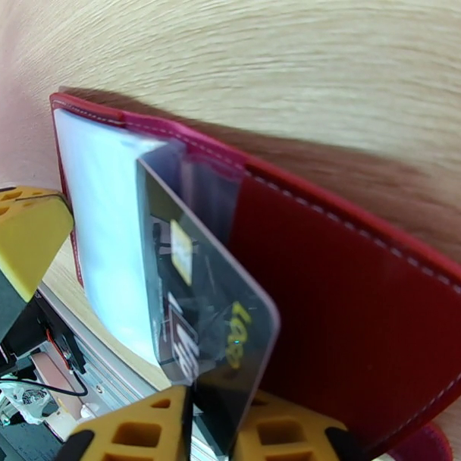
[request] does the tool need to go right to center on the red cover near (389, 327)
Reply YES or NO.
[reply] YES.
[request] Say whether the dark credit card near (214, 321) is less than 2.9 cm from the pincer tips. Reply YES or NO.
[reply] NO.
